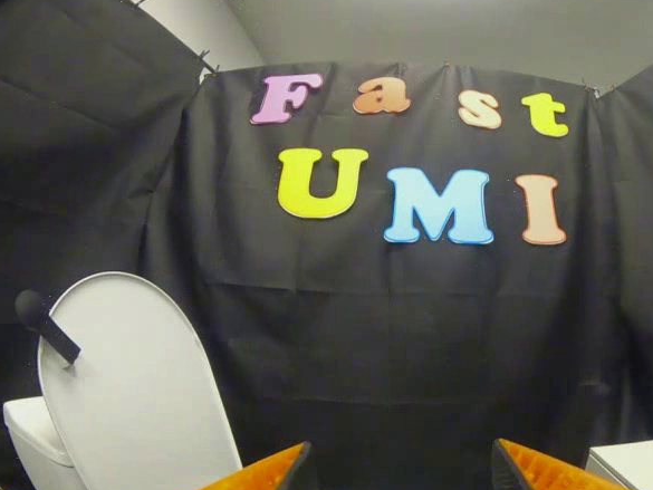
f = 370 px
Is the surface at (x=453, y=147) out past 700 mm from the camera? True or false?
True.
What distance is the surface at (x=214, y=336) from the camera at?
111.8 cm.
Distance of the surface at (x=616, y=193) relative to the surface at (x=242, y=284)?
About 134.1 cm apart.
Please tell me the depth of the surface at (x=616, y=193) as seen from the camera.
99.7 cm.
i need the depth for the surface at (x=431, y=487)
It's roughly 90.5 cm from the lens.
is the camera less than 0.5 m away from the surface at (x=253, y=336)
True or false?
False.
